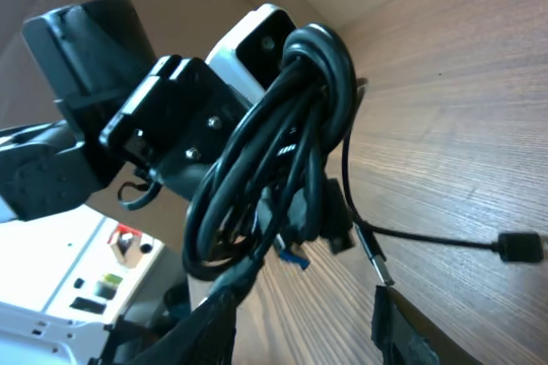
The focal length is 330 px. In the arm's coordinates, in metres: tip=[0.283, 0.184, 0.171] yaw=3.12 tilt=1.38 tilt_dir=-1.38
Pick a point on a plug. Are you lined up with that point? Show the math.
Plug: at (526, 246)
Going straight down, the gripper lands: below the picture
Gap right in the picture ~ 0.032 m
Gap up in the picture ~ 0.099 m
Picture right, in the arm's axes = (cos(yaw), sin(yaw)) = (cos(3.12), sin(3.12)) = (-1.000, 0.022)
Picture up, in the arm's axes = (-sin(yaw), cos(yaw)) = (-0.022, -1.000)
Move = gap right * picture right + gap up * picture up = 0.032 * (-1.000, 0.022) + 0.099 * (-0.022, -1.000) = (-0.034, -0.098) m
Goal = tip + move = (0.283, 0.184) + (-0.034, -0.098) = (0.249, 0.086) m
Distance to move = sqrt((-0.034)**2 + (-0.098)**2) = 0.104 m
Lined up (within 0.02 m)? 0.104 >= 0.02, so no
